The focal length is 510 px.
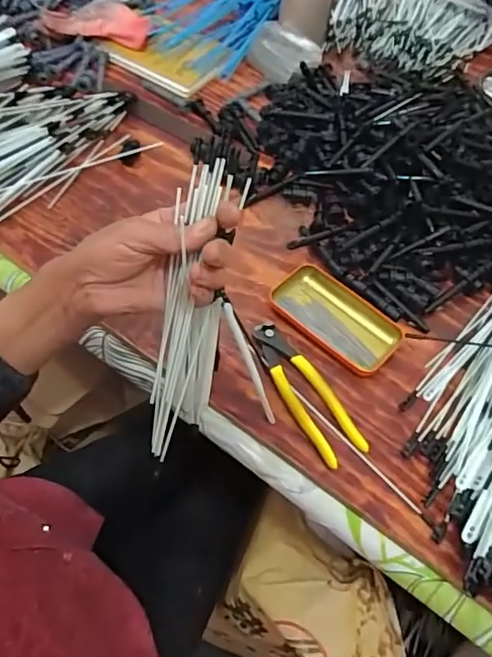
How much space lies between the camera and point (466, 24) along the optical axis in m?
1.009

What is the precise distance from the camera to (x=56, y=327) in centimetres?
41.7

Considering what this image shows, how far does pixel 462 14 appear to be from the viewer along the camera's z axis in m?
1.030

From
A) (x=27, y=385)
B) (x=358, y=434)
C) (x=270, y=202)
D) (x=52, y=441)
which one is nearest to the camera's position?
(x=27, y=385)

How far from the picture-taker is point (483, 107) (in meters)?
0.781

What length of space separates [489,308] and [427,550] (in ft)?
0.970

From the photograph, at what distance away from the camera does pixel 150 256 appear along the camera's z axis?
15.09 inches

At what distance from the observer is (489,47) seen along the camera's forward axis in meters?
0.963

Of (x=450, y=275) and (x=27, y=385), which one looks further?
(x=450, y=275)

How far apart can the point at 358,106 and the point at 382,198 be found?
19.0 centimetres

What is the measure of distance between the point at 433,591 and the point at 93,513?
0.421 metres

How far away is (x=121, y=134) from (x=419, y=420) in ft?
1.887

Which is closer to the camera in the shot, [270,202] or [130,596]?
[130,596]

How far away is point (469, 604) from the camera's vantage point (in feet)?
1.473

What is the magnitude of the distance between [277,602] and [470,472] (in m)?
0.263

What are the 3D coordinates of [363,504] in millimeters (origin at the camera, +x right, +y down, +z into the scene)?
(109, 163, 470)

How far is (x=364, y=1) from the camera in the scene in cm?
103.2

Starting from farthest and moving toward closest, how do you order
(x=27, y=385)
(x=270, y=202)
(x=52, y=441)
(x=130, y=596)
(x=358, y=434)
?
(x=52, y=441) > (x=270, y=202) > (x=130, y=596) > (x=358, y=434) > (x=27, y=385)

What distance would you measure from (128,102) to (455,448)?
2.132ft

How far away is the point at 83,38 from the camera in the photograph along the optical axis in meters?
0.867

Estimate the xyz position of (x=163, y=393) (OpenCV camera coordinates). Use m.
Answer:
(-0.070, 0.056, 0.437)

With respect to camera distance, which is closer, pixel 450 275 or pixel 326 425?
pixel 326 425

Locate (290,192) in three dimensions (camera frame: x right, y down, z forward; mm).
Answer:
(60, -182, 689)
